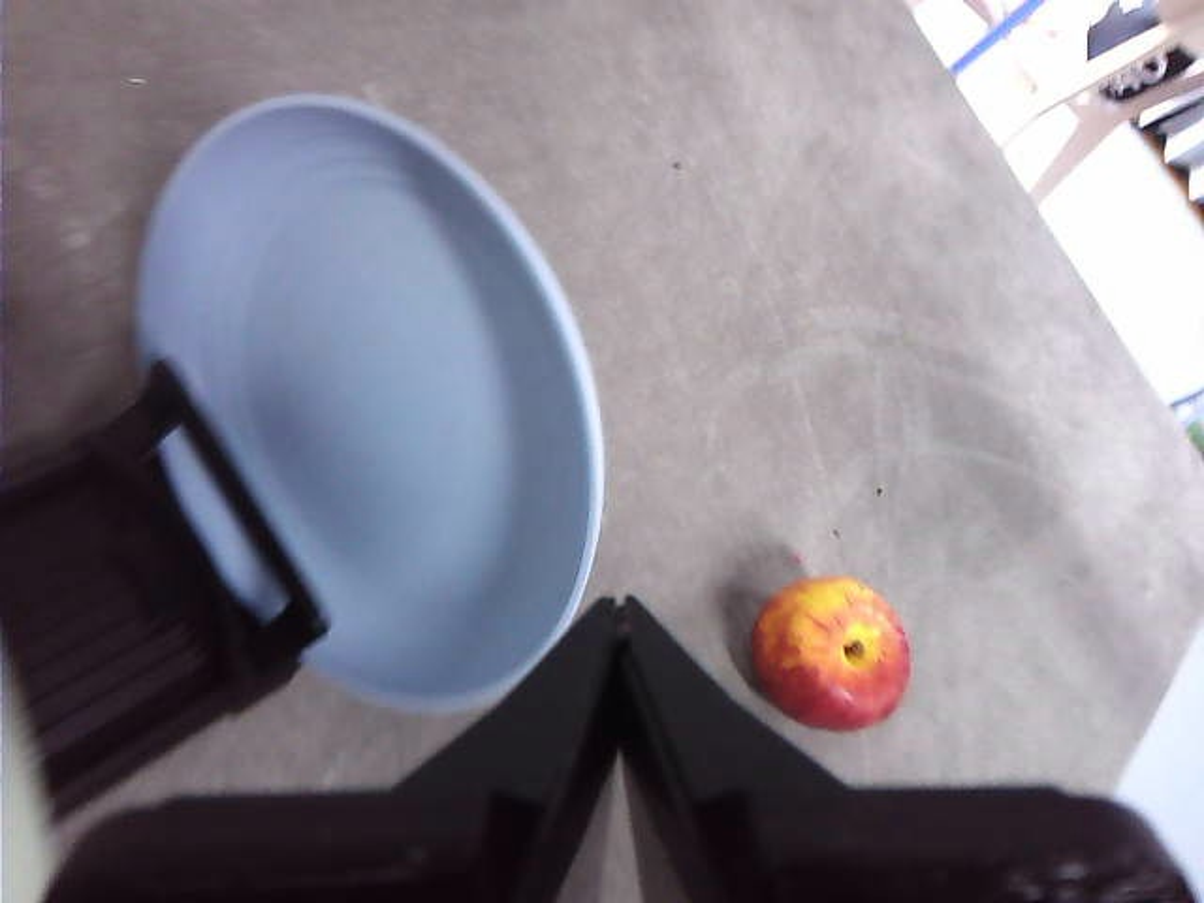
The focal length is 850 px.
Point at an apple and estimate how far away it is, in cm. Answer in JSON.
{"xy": [830, 640], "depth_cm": 40.3}
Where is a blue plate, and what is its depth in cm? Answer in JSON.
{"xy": [365, 324], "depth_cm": 29.9}
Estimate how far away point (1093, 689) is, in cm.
57.1
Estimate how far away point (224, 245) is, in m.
0.31
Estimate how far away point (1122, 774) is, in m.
0.56
